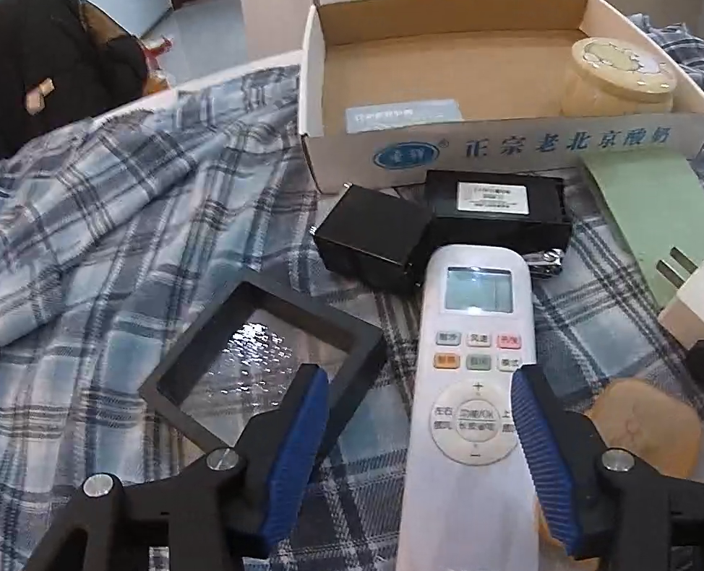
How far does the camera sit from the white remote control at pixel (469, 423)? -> 0.130 meters.
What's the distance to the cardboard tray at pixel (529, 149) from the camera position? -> 0.205 meters.
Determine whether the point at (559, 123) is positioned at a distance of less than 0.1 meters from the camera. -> No.
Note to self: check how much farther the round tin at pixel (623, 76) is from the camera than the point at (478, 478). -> 0.071 meters.
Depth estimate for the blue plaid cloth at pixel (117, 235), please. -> 0.239 meters.
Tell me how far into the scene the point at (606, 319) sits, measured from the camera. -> 0.161 meters.
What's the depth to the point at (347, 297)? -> 0.187 meters.
